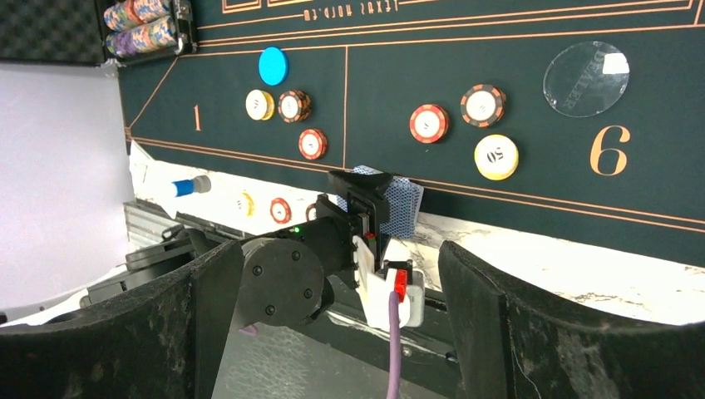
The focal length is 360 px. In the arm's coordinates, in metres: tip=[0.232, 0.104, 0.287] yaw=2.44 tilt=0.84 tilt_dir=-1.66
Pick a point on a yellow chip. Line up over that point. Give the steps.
Yellow chip: pixel (497, 156)
Going straight down, the gripper lands at: (490, 173)
Gap right in the image ~ 0.006 m
Gap up in the image ~ 0.017 m
Image right, in the arm's axes = (cos(yaw), sin(yaw)) = (cos(2.44), sin(2.44)) = (-0.764, 0.645)
Image up, in the arm's axes = (-sin(yaw), cos(yaw)) = (-0.645, -0.764)
Move = gap right * image right + gap up * image up = 0.006 * (-0.764, 0.645) + 0.017 * (-0.645, -0.764) = (-0.016, -0.009) m
New position = tip + move = (0.232, 0.104) + (-0.016, -0.009) = (0.216, 0.095) m
Length of the move = sqrt((-0.016)**2 + (-0.009)**2) = 0.018 m
Lined up before moving (within 0.02 m)? 0.018 < 0.02, so yes
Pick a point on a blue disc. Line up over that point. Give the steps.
Blue disc: pixel (273, 64)
Going straight down, the gripper lands at: (490, 173)
Gap right in the image ~ -0.297 m
Gap up in the image ~ 0.128 m
Image right, in the arm's axes = (cos(yaw), sin(yaw)) = (cos(2.44), sin(2.44)) = (-0.764, 0.645)
Image up, in the arm's axes = (-sin(yaw), cos(yaw)) = (-0.645, -0.764)
Move = gap right * image right + gap up * image up = -0.297 * (-0.764, 0.645) + 0.128 * (-0.645, -0.764) = (0.144, -0.289) m
New position = tip + move = (0.232, 0.104) + (0.144, -0.289) = (0.376, -0.185) m
Length of the move = sqrt(0.144**2 + (-0.289)**2) = 0.323 m
Lined up before moving (within 0.02 m)? 0.323 >= 0.02, so no
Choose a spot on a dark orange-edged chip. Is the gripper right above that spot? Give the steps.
Dark orange-edged chip: pixel (482, 104)
Going straight down, the gripper lands at: (490, 173)
Gap right in the image ~ -0.010 m
Gap up in the image ~ 0.066 m
Image right, in the arm's axes = (cos(yaw), sin(yaw)) = (cos(2.44), sin(2.44)) = (-0.764, 0.645)
Image up, in the arm's axes = (-sin(yaw), cos(yaw)) = (-0.645, -0.764)
Move = gap right * image right + gap up * image up = -0.010 * (-0.764, 0.645) + 0.066 * (-0.645, -0.764) = (-0.035, -0.057) m
New position = tip + move = (0.232, 0.104) + (-0.035, -0.057) = (0.197, 0.047) m
Length of the move = sqrt((-0.035)**2 + (-0.057)**2) = 0.067 m
Lined up (within 0.02 m)? 0.067 >= 0.02, so no
